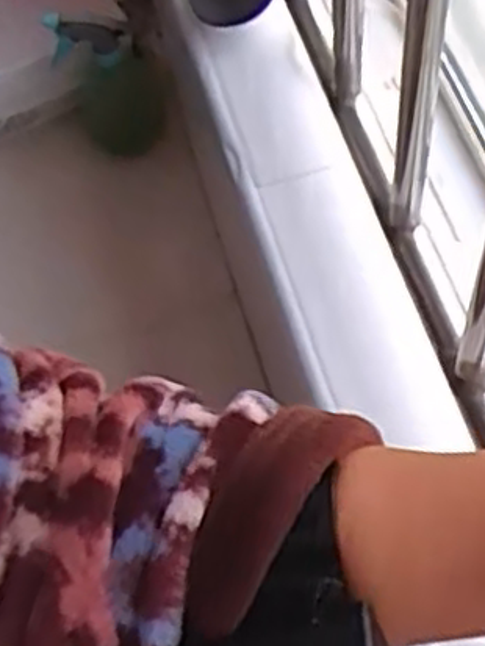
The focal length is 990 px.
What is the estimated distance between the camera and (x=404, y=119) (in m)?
0.597

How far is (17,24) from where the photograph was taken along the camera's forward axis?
44.84 inches

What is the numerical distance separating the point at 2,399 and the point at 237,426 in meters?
0.081

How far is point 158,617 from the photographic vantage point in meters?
0.331

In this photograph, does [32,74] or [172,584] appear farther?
[32,74]

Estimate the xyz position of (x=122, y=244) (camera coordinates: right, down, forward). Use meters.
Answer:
(-0.151, -0.101, 1.270)

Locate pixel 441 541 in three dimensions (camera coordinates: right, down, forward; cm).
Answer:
(6.7, 7.3, 33.4)

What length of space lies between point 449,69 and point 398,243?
0.196m

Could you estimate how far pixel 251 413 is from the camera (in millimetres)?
358

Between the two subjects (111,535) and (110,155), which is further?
(110,155)

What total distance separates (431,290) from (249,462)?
356 millimetres

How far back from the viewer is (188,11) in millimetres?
880

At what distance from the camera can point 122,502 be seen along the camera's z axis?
1.135 ft

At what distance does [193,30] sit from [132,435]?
1.972 feet

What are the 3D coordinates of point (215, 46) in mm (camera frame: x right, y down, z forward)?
(-24, -246, 866)

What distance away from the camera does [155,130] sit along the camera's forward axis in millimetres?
1205

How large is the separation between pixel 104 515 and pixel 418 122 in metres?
0.367

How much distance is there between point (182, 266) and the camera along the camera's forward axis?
1.236 meters

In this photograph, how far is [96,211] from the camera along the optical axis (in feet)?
4.172

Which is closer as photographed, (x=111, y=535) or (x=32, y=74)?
(x=111, y=535)

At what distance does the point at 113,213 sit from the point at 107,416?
0.931 m
